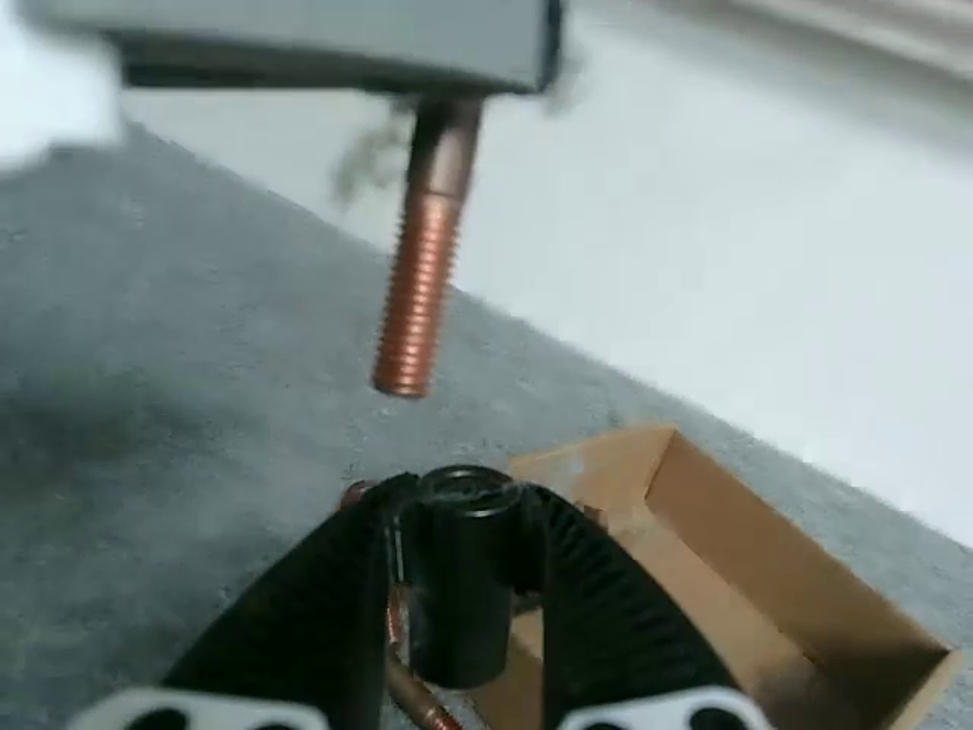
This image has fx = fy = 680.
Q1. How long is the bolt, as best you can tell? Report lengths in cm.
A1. 4.6 cm

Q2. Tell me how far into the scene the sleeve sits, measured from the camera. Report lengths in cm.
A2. 11.4 cm

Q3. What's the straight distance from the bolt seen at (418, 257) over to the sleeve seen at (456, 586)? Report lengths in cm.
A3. 5.4 cm

